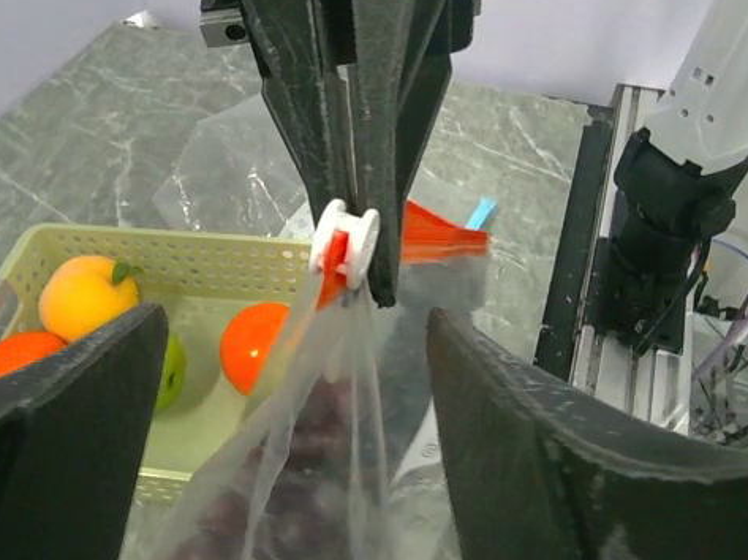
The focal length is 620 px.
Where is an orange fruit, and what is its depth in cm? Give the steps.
Pixel: (90, 290)
Edges: (41, 319), (131, 266)
Apparent span = √((131 - 41)² + (319 - 266)²) = 104 px
True span ≈ 8.4 cm
Depth = focal length · true span / apparent span = 620 · 8.4 / 104 = 50.1 cm
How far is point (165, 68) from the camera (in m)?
0.862
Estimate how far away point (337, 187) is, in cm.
12.5
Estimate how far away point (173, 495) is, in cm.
43.6
